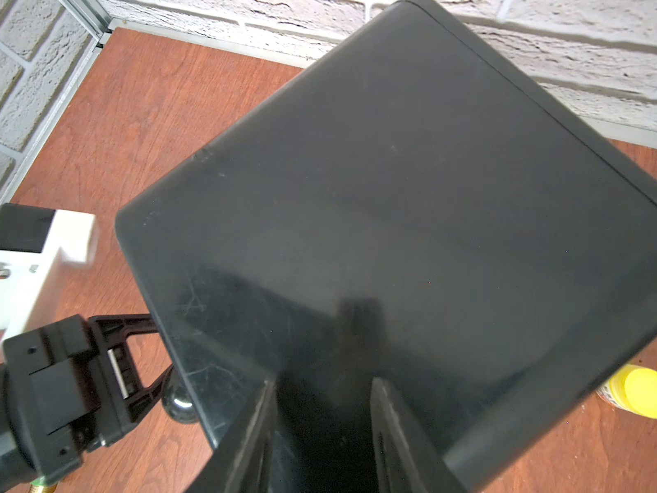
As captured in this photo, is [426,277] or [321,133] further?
[321,133]

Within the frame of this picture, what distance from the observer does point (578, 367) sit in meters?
0.095

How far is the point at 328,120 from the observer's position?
142mm

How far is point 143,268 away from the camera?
0.434 ft

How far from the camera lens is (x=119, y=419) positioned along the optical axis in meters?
0.155

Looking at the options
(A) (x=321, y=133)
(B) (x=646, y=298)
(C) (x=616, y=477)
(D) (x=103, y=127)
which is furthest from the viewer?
(D) (x=103, y=127)

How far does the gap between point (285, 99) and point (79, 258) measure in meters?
0.173

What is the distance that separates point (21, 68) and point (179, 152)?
11.91 inches

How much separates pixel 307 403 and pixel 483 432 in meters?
0.057

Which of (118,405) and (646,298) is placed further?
(118,405)

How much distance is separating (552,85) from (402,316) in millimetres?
343

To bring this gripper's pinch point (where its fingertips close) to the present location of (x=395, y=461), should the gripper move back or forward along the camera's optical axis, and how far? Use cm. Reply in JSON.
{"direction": "back", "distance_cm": 2.2}

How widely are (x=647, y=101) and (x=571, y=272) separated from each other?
0.325m

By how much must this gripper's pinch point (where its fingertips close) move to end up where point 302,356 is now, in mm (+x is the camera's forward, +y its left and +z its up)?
(7, 10, 12)

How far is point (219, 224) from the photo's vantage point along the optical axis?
0.133m

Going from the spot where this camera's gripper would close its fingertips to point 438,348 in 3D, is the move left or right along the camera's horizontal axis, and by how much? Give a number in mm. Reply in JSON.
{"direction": "right", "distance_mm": 39}

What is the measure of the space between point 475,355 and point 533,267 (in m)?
0.040

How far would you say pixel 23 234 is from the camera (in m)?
0.177

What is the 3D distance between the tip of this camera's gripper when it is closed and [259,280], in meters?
0.052

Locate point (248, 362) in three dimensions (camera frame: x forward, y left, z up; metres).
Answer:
(0.105, 0.030, -0.041)

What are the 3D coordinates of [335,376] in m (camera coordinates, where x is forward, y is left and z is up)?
(0.098, -0.002, -0.043)

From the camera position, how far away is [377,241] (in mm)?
119

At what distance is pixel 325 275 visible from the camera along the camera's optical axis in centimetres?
11.6

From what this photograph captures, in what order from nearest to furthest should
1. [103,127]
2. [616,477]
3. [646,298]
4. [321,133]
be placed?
1. [646,298]
2. [321,133]
3. [616,477]
4. [103,127]

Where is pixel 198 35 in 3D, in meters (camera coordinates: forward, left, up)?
(0.415, 0.197, 0.297)

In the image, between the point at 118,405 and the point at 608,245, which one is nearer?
the point at 608,245

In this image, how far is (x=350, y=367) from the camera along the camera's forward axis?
3.90 inches
